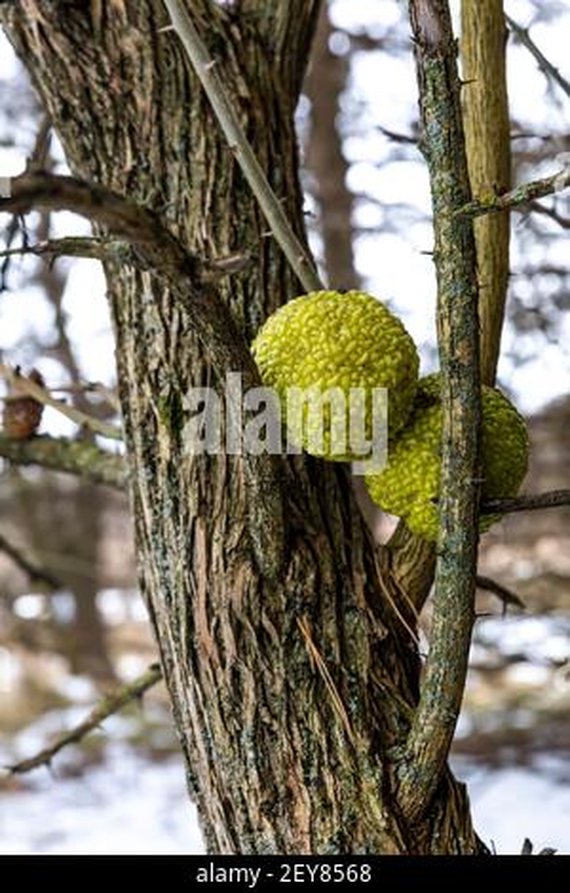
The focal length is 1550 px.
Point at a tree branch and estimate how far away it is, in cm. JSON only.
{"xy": [92, 721], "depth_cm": 130.8}
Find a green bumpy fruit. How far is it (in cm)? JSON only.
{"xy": [337, 363], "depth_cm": 90.1}
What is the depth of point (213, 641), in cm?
99.8
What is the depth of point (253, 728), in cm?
97.9
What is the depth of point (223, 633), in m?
0.994
